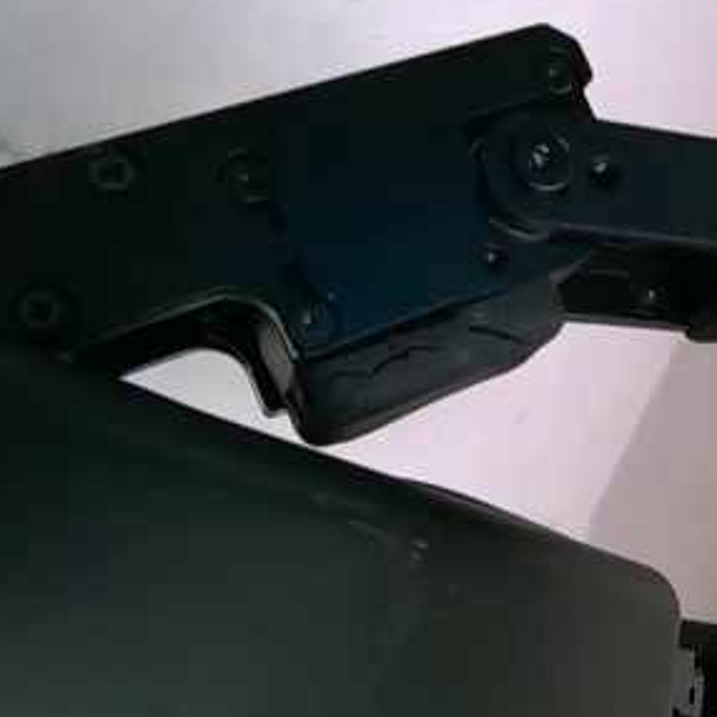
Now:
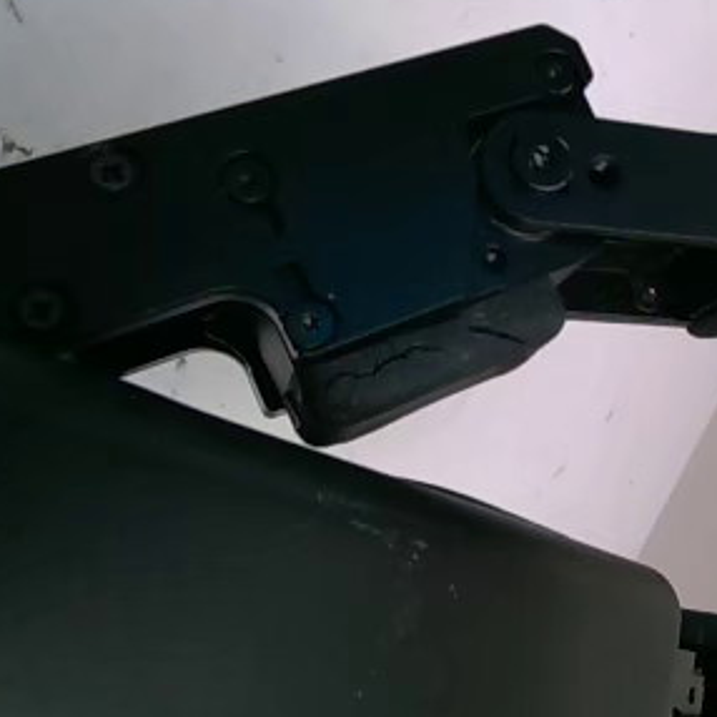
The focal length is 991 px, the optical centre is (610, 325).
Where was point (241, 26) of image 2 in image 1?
out of view
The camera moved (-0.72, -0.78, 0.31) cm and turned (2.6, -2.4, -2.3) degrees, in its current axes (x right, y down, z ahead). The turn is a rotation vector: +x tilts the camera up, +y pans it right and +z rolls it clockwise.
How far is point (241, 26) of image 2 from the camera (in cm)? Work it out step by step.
Same point in image 1: out of view, so can't triangulate
Estimated depth ≈ 24.9 cm
